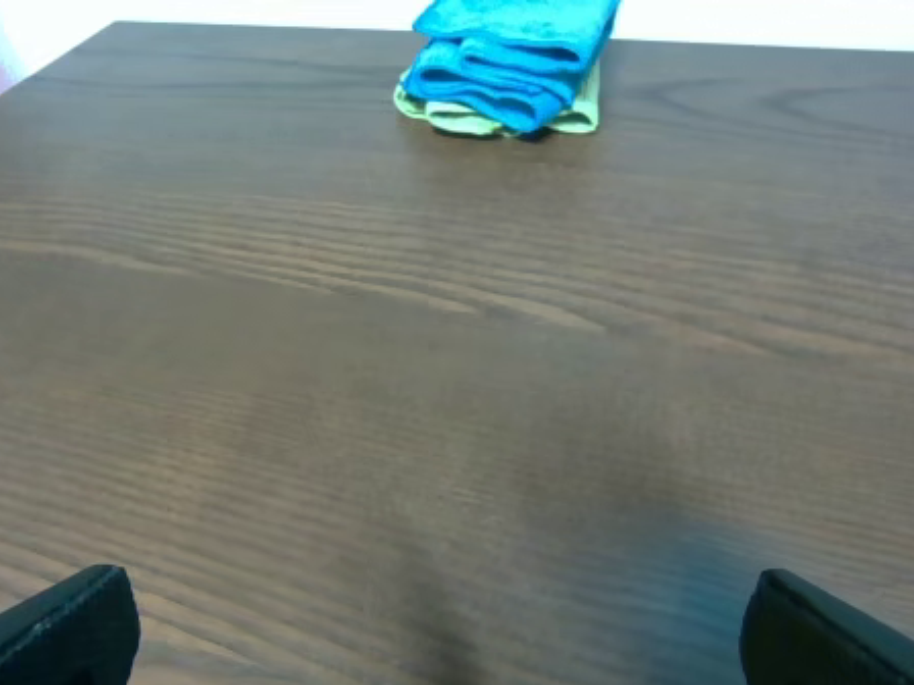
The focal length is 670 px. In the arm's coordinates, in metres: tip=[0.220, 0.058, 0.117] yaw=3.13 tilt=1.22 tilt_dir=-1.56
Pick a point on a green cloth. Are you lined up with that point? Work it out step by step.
Green cloth: at (449, 115)
Spot straight below the gripper: below the picture
Gap right in the picture ≈ 0.002 m
Gap up in the picture ≈ 0.381 m
Picture right, in the arm's axes = (cos(yaw), sin(yaw)) = (cos(3.13), sin(3.13)) = (-1.000, 0.012)
Picture up, in the arm's axes = (-sin(yaw), cos(yaw)) = (-0.012, -1.000)
Move = gap right × picture right + gap up × picture up = 0.002 × (-1.000, 0.012) + 0.381 × (-0.012, -1.000) = (-0.007, -0.381) m
Target = tip + move = (0.220, 0.058) + (-0.007, -0.381) = (0.213, -0.323) m
Length of the move = √((-0.007)² + (-0.381)²) = 0.381 m
Lined up (within 0.02 m)? 0.381 ≥ 0.02, so no
